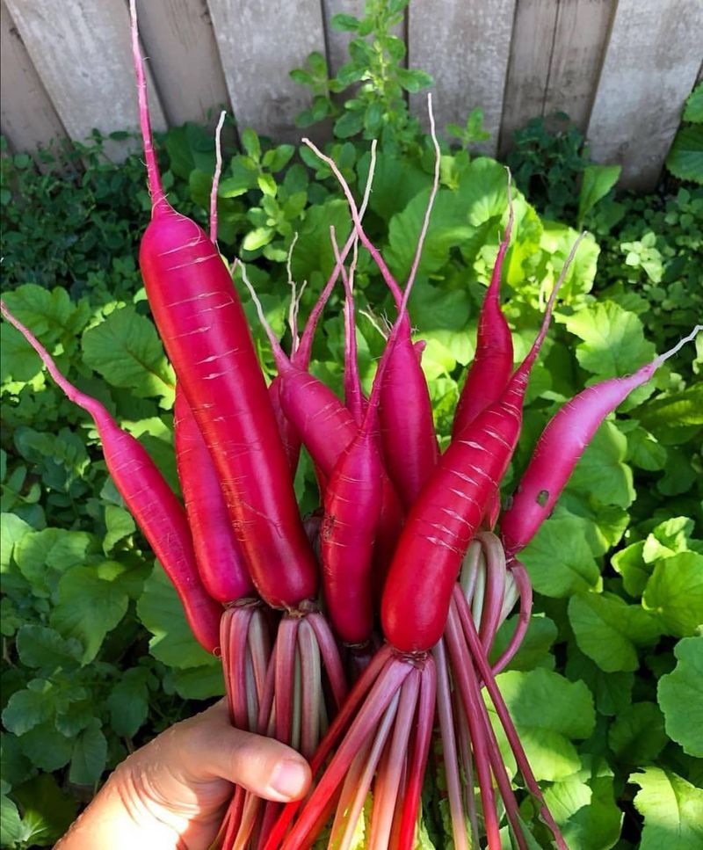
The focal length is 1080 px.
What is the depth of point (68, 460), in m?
0.902
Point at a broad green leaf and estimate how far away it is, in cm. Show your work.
Position in the image: (547, 719)
Endpoints: (525, 672), (572, 773)
Span in pixels = √((572 - 525)² + (773 - 672)²) = 111 px
Real span ≈ 7.3 cm
Depth = focal length × real span / span in pixels = 1080 × 7.3 / 111 = 71.0 cm
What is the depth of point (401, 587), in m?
0.503
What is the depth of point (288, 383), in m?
0.564
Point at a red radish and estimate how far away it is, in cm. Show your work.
Position in the image: (452, 512)
Endpoints: (395, 646), (578, 242)
Span in pixels = √((578 - 395)² + (646 - 242)²) = 444 px
Real span ≈ 20.9 cm
Depth = focal length × real span / span in pixels = 1080 × 20.9 / 444 = 50.8 cm
